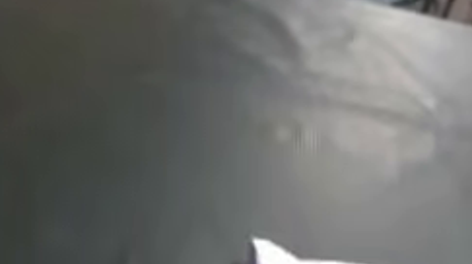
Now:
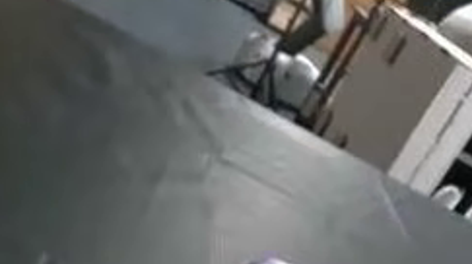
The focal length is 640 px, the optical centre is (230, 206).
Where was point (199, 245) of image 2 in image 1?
[454, 230]
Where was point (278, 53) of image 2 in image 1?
out of view
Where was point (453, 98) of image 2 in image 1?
out of view
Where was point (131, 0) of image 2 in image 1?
out of view
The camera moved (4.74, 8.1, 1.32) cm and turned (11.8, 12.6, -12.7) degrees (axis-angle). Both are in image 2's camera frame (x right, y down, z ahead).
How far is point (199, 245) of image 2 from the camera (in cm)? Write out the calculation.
Match in image 1: (454, 230)
Lens distortion: small
With the camera's turn undone = (454, 230) rotated by (-11.8, -12.6, 12.7) degrees = (286, 393)
Shift in y = 393 − 245 = 148 px
Pixels from centre = 393 − 206 = 187 px
Depth = (focal length × move down − pixels from centre × move ahead) ÷ shift = (640 × 8.1 − 187 × 1.32) ÷ 148 = (5184 − 246.84) ÷ 148 = 4937.16 ÷ 148 = 33.4 cm
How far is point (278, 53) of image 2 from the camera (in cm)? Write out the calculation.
Match in image 1: out of view, so can't triangulate
Estimated depth ≈ 361.2 cm
